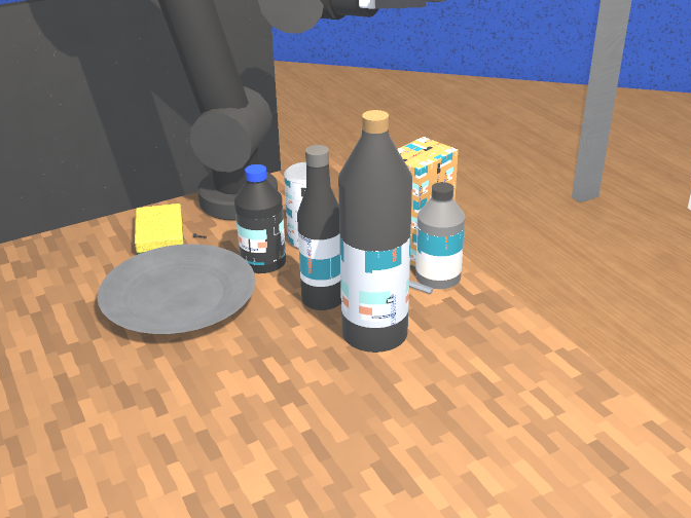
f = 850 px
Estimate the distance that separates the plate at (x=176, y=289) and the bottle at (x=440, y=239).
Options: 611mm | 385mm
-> 385mm
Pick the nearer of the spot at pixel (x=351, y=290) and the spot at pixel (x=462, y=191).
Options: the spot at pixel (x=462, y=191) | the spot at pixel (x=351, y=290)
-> the spot at pixel (x=351, y=290)
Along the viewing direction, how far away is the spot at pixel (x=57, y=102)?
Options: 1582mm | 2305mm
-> 1582mm
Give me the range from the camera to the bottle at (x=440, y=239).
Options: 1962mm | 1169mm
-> 1169mm
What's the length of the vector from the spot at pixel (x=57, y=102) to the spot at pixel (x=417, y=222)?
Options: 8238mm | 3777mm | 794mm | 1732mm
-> 794mm
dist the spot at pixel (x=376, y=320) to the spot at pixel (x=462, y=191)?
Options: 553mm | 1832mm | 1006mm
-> 1832mm
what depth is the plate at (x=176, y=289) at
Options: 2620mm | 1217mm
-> 1217mm
